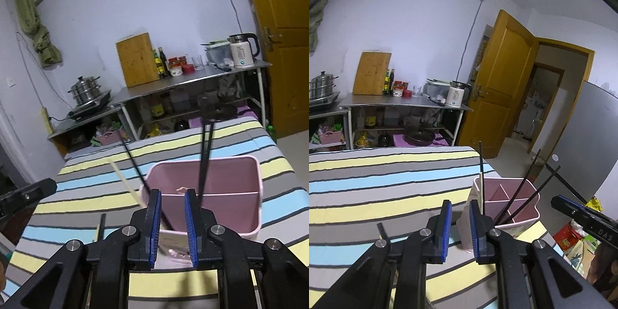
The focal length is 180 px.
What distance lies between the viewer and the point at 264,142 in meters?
0.409

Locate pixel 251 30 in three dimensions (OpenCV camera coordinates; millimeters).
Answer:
(836, -1104, 1170)

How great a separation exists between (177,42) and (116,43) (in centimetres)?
53.0

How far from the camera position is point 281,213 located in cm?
24.7

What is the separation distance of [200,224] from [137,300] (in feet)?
0.812

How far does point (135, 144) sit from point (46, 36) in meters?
1.545

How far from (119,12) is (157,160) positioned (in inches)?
57.31

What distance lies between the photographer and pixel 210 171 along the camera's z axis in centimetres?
24.1

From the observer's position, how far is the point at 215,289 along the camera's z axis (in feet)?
0.658

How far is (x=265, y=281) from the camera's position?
0.045m

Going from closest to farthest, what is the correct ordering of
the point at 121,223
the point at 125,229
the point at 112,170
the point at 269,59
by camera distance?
1. the point at 125,229
2. the point at 121,223
3. the point at 112,170
4. the point at 269,59

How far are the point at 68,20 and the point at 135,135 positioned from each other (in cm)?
130.5

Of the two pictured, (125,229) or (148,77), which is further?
(148,77)

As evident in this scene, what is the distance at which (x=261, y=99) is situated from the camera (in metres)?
1.125

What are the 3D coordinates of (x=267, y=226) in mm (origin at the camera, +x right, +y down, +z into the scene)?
(183, 121, 244)

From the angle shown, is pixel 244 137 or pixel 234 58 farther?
pixel 234 58

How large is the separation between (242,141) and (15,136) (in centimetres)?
143.0

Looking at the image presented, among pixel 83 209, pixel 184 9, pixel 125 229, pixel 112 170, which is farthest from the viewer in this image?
pixel 184 9

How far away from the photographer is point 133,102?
4.751ft

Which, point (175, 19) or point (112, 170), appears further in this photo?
point (175, 19)

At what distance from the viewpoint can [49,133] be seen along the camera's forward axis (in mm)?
1381

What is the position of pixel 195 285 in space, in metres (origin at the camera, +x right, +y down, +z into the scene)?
(0.056, 0.196, 0.218)

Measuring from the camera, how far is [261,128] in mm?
464
